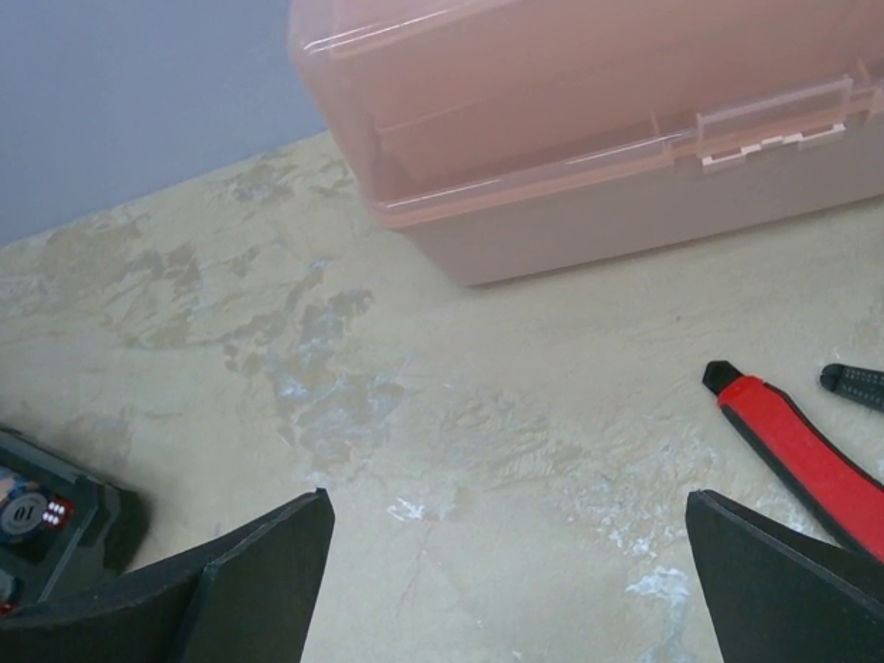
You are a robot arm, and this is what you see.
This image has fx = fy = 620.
**Question:** Is the red utility knife within a radius of 10cm around the gripper fingertips? Return a boolean.
**Answer:** False

**Question:** Give me the depth of the pink plastic toolbox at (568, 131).
**Answer:** 31.3cm

**Question:** which way to nudge the arm for the pink plastic toolbox, left or right
**Answer:** Right

